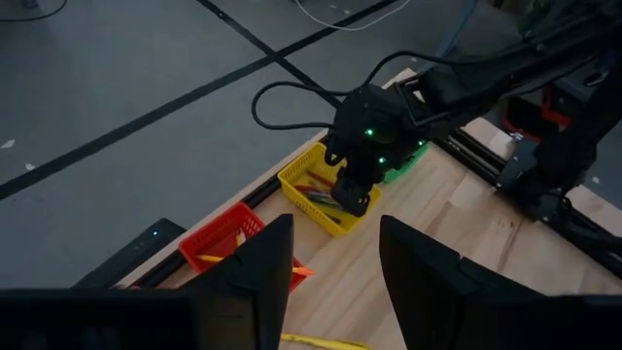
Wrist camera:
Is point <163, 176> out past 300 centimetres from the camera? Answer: No.
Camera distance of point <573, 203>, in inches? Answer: About 27.0 inches.
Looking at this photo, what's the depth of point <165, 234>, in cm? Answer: About 83.4 centimetres.
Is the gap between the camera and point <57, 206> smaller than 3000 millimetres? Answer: Yes.
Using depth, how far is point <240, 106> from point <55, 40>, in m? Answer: About 1.122 metres.
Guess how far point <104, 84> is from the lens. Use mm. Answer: About 1677 millimetres.
